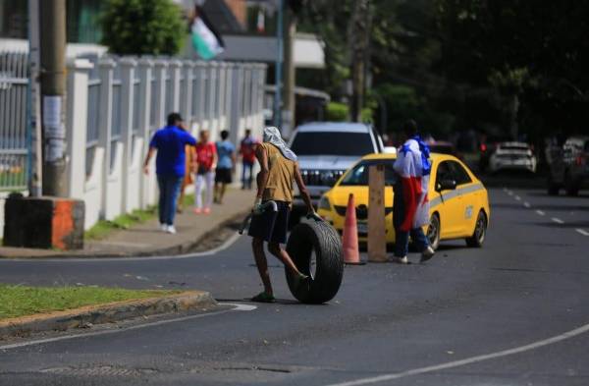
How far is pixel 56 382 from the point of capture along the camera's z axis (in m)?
9.82

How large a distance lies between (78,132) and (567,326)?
43.8 ft

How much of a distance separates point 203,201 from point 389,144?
14491 mm

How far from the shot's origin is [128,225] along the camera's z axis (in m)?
27.5

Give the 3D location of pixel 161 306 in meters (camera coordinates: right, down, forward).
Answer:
(-1.20, 1.03, 14.02)

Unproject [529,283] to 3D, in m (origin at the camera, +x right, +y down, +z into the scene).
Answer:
(2.66, 1.02, 17.56)

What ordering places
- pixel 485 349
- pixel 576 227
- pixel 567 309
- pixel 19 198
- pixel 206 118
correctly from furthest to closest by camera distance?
1. pixel 206 118
2. pixel 576 227
3. pixel 19 198
4. pixel 567 309
5. pixel 485 349

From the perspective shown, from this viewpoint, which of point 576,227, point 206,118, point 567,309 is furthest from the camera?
point 206,118

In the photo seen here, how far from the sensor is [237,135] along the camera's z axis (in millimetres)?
50594

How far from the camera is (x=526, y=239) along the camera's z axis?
2556 cm

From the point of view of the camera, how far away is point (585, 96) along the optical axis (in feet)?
187

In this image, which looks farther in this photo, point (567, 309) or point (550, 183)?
point (550, 183)

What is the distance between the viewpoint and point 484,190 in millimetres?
24000

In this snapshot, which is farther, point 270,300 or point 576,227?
point 576,227

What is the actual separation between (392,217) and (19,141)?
5.82 m

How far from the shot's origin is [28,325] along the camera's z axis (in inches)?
486

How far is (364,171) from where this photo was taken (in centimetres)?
2423

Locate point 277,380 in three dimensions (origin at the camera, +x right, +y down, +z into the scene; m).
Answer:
(-0.11, 1.21, 9.99)

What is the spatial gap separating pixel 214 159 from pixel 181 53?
108ft

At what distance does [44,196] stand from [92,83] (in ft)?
18.4

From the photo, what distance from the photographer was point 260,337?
12242 millimetres

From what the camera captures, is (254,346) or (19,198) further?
(19,198)

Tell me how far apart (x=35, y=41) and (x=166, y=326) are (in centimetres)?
987
